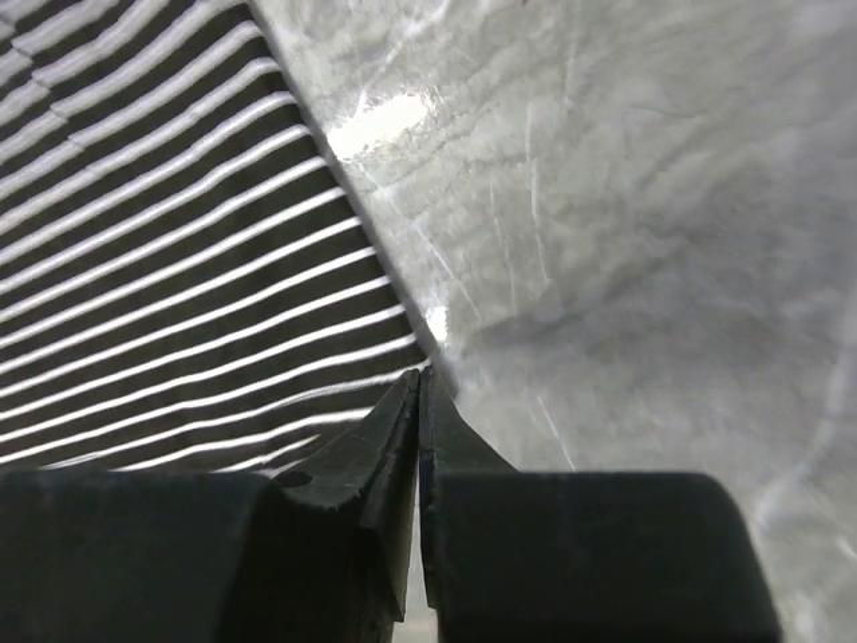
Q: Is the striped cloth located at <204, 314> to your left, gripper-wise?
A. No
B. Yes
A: B
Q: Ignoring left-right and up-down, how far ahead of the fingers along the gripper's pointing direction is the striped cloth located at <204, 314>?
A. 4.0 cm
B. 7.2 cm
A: A
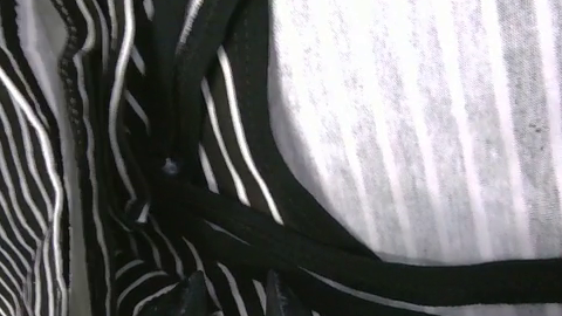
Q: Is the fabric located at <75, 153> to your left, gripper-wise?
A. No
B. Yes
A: B
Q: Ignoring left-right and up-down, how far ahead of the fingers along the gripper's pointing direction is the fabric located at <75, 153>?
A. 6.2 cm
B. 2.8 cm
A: B
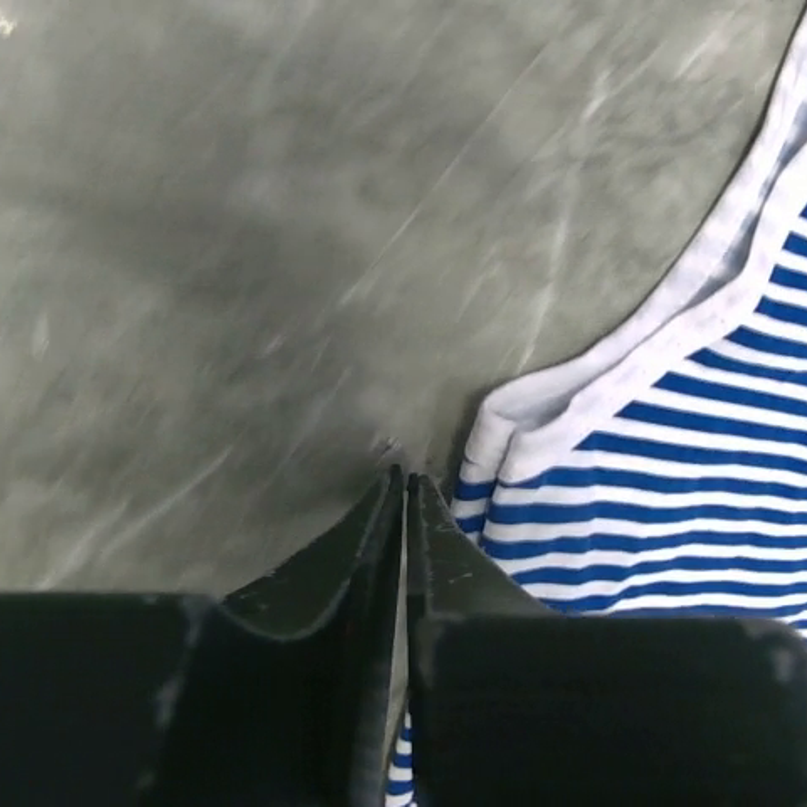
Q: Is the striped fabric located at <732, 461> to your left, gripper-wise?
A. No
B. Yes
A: A
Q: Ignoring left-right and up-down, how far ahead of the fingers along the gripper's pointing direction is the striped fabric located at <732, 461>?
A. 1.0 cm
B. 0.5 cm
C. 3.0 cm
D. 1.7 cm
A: C
